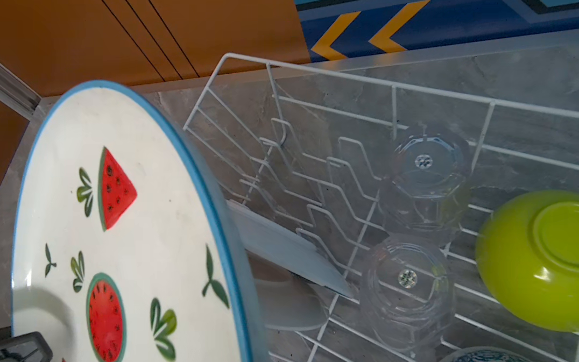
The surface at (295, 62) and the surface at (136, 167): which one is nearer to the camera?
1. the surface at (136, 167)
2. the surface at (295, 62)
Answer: 1.
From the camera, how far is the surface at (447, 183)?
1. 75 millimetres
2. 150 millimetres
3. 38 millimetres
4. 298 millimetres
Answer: 4.
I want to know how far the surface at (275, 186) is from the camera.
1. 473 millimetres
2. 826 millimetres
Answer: 1.
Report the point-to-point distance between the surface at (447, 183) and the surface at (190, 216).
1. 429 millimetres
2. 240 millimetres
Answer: 2.
